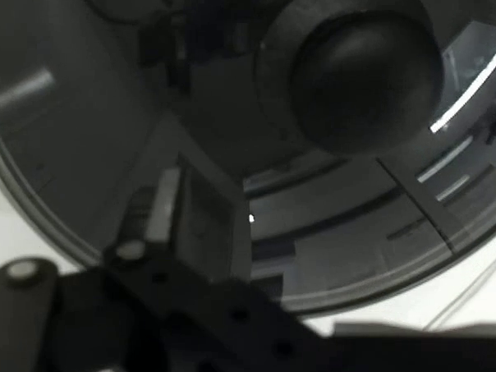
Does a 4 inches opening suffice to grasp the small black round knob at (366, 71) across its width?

yes

